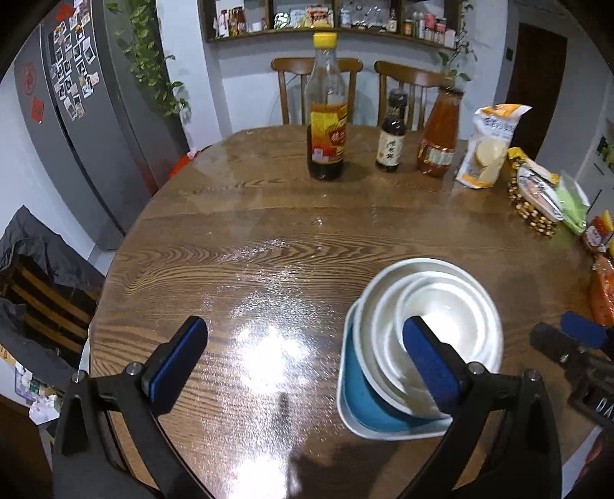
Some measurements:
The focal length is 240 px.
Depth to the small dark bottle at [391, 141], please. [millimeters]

348 mm

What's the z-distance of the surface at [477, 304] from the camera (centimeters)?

16.1 cm

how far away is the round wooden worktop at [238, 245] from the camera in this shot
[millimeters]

303 mm

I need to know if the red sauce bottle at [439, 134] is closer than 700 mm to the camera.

yes

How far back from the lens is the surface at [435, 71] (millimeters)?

898 mm

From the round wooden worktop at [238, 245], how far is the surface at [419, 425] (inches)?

11.5 in

